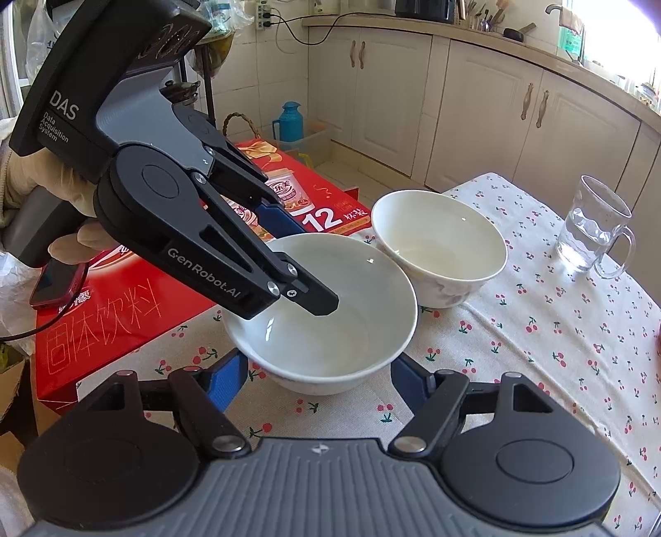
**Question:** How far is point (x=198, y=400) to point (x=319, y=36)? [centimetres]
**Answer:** 172.1

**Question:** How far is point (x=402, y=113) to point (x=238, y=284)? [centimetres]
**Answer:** 134.4

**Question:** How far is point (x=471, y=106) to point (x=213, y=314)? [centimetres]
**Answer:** 114.8

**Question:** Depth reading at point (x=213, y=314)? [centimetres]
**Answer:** 22.1

